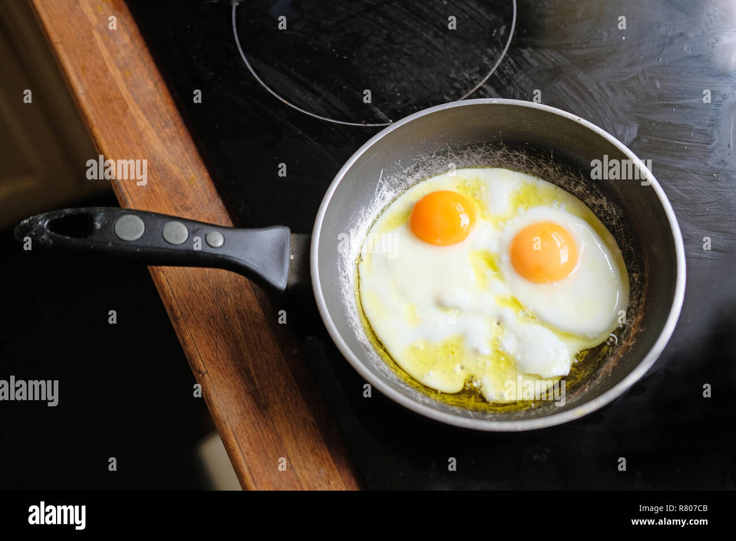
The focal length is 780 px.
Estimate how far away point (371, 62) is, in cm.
54.2
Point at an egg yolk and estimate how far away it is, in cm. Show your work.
Location: (443, 218)
Edge pixels: (409, 223), (477, 212)
Size in pixels = √((477 − 409)² + (223 − 212)²) = 69 px
Actual size ≈ 4.1 cm
Distance from the camera = focal length × actual size ÷ size in pixels = 780 × 4.1 ÷ 69 = 46.3 cm
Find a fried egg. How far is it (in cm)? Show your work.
Location: (490, 280)
Edge pixels: (357, 283), (626, 280)
Size in pixels = √((626 − 357)² + (283 − 280)²) = 269 px
Actual size ≈ 15.9 cm
Distance from the camera = focal length × actual size ÷ size in pixels = 780 × 15.9 ÷ 269 = 46.1 cm
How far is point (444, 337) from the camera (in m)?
0.454
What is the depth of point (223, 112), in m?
0.531
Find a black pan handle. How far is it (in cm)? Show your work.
Location: (162, 240)
Edge pixels: (19, 224), (289, 257)
Size in pixels = √((289 − 19)² + (257 − 224)²) = 272 px
Actual size ≈ 14.0 cm
Distance from the camera = focal length × actual size ÷ size in pixels = 780 × 14.0 ÷ 272 = 40.1 cm
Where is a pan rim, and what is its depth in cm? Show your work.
Location: (486, 421)
Edge pixels: (309, 254), (675, 318)
Size in pixels = √((675 − 309)² + (318 − 254)²) = 372 px
Actual size ≈ 19.1 cm
Distance from the camera = focal length × actual size ÷ size in pixels = 780 × 19.1 ÷ 372 = 40.0 cm
